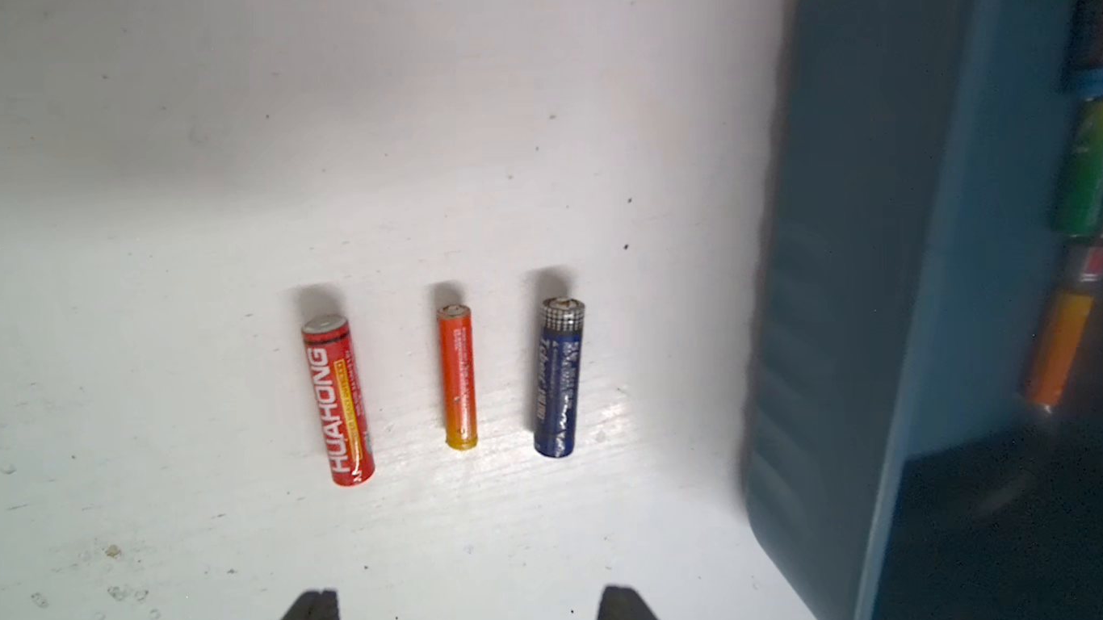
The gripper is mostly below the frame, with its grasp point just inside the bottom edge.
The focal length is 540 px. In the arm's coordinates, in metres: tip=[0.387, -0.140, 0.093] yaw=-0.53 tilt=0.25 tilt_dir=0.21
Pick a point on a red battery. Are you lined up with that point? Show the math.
Red battery: at (329, 340)
Going straight down, the gripper lands at: (427, 397)
Error right in the image ≈ -0.027 m
Error up in the image ≈ 0.025 m
Image right, in the arm's axes = (cos(yaw), sin(yaw)) = (cos(-0.53), sin(-0.53)) = (0.863, -0.506)
Image up, in the arm's axes = (-sin(yaw), cos(yaw)) = (0.506, 0.863)
Move = error right × image right + error up × image up = -0.027 × (0.863, -0.506) + 0.025 × (0.506, 0.863) = (-0.011, 0.035) m
Goal = tip + move = (0.387, -0.140) + (-0.011, 0.035) = (0.376, -0.105) m
Length of the move = √((-0.011)² + 0.035²) = 0.037 m
Lined up (within 0.02 m)? 0.037 ≥ 0.02, so no
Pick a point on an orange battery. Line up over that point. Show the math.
Orange battery: at (452, 316)
Going straight down, the gripper lands at: (427, 397)
Error right in the image ≈ 0.008 m
Error up in the image ≈ 0.028 m
Image right, in the arm's axes = (cos(yaw), sin(yaw)) = (cos(-0.53), sin(-0.53)) = (0.863, -0.506)
Image up, in the arm's axes = (-sin(yaw), cos(yaw)) = (0.506, 0.863)
Move = error right × image right + error up × image up = 0.008 × (0.863, -0.506) + 0.028 × (0.506, 0.863) = (0.021, 0.020) m
Goal = tip + move = (0.387, -0.140) + (0.021, 0.020) = (0.408, -0.120) m
Length of the move = √(0.021² + 0.020²) = 0.029 m
Lined up before moving (within 0.02 m)? 0.029 ≥ 0.02, so no
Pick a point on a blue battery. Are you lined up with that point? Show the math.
Blue battery: at (559, 343)
Going straight down, the gripper lands at: (427, 397)
Error right in the image ≈ 0.039 m
Error up in the image ≈ 0.019 m
Image right, in the arm's axes = (cos(yaw), sin(yaw)) = (cos(-0.53), sin(-0.53)) = (0.863, -0.506)
Image up, in the arm's axes = (-sin(yaw), cos(yaw)) = (0.506, 0.863)
Move = error right × image right + error up × image up = 0.039 × (0.863, -0.506) + 0.019 × (0.506, 0.863) = (0.043, -0.003) m
Goal = tip + move = (0.387, -0.140) + (0.043, -0.003) = (0.430, -0.143) m
Length of the move = √(0.043² + (-0.003)²) = 0.043 m
Lined up (within 0.02 m)? 0.043 ≥ 0.02, so no
